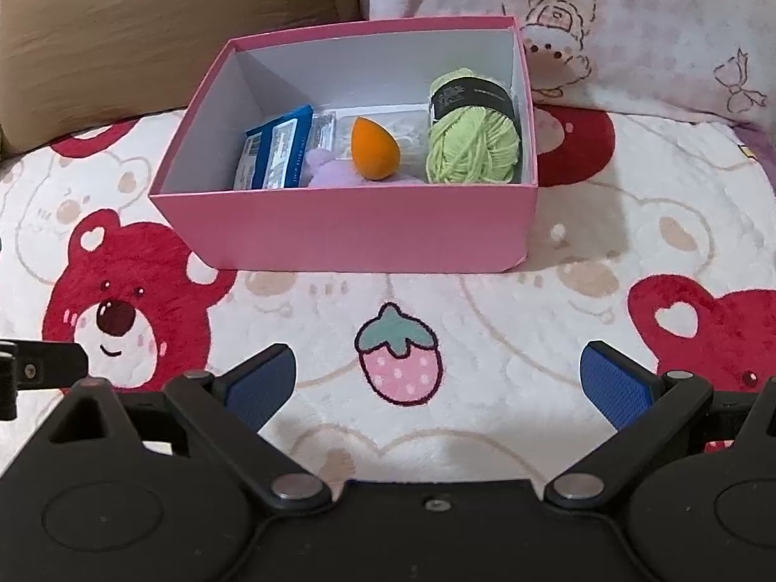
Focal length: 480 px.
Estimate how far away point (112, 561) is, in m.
0.036
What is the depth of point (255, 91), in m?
0.483
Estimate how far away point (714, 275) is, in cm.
35.6
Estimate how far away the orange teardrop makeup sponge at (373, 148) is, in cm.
40.2
